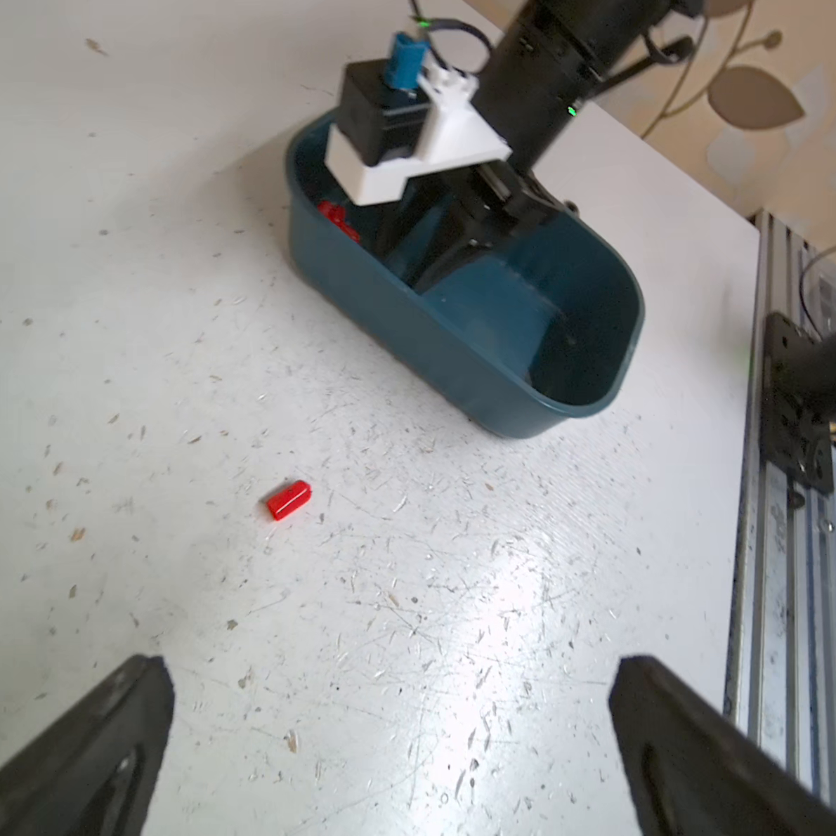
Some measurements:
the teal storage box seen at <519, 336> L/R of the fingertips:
Right.
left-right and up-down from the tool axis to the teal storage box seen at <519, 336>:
Right: 98 mm and down: 30 mm.
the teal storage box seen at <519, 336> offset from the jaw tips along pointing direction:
288 mm.
